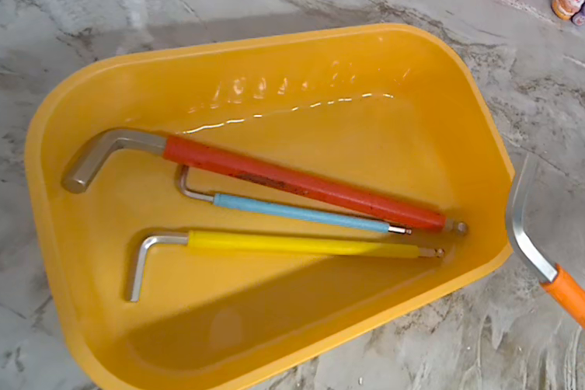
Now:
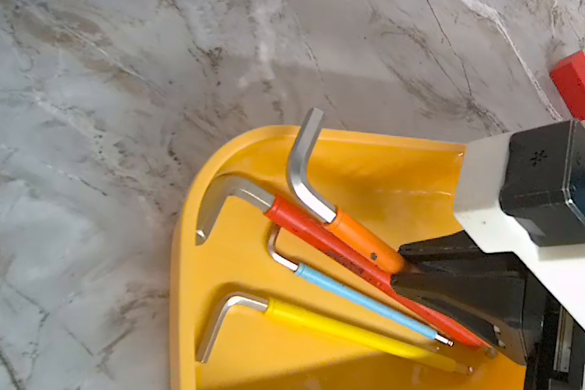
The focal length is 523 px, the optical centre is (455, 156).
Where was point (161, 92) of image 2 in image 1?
[39, 81]
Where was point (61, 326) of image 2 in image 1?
out of view
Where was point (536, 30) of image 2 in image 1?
out of view
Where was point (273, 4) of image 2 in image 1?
out of view
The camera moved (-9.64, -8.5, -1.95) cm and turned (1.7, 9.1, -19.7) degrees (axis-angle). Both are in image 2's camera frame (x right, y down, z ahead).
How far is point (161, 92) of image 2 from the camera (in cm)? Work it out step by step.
In image 1: (39, 81)
Lens distortion: small
Corrected for the turn = (39, 81) rotated by (-1.7, -9.1, 19.7) degrees = (-53, -84)
Parallax in x = -53 - 161 = -214 px
Pixels from centre = -53 - 455 = -508 px
Depth = (focal length · move right - pixels from centre · move ahead) / parallax = (523 · (-9.64) - (-508) · (-1.95)) / (-214) = (-5041.72 - 990.6) / (-214) = -6032.32 / (-214) = 28.2 cm
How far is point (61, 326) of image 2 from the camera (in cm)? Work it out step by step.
In image 1: out of view, so can't triangulate
Estimated depth ≈ 23.1 cm
